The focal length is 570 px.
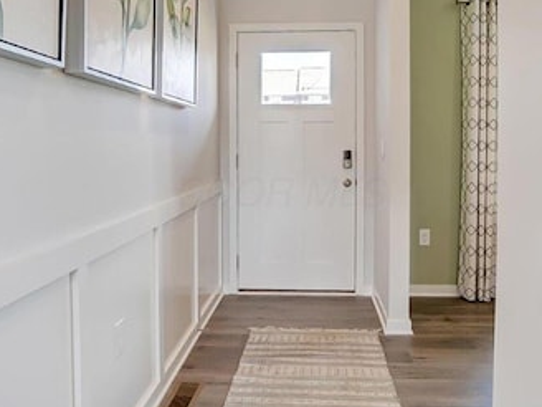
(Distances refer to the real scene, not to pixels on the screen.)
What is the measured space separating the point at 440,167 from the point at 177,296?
7.19 feet

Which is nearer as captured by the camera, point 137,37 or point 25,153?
point 25,153

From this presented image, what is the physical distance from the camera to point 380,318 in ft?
11.6

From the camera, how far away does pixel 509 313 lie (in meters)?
1.23

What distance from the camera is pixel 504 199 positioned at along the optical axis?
4.07 feet

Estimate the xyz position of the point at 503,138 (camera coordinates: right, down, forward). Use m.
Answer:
(0.51, -0.14, 1.25)

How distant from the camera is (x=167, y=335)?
8.60ft

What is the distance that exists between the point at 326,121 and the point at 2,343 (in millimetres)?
3185

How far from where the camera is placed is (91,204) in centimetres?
168

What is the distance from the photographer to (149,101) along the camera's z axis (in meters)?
2.28

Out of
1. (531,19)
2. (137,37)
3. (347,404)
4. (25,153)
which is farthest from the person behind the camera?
(347,404)

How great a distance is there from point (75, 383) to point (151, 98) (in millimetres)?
1155

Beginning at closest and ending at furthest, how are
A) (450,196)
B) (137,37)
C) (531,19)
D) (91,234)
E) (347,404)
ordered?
(531,19), (91,234), (137,37), (347,404), (450,196)

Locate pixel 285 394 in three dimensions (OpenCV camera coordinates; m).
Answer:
(0.06, 0.83, 2.51)

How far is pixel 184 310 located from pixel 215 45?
1.89 m

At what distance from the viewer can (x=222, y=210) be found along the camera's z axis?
4.15 metres

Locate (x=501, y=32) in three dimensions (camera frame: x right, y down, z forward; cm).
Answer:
(51, -38, 124)

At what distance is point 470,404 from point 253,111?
2.52m

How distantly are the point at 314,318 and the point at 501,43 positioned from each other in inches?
103

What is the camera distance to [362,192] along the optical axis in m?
4.16

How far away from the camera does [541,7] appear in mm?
1038

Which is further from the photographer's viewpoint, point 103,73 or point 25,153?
point 103,73

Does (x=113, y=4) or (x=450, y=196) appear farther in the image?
(x=450, y=196)
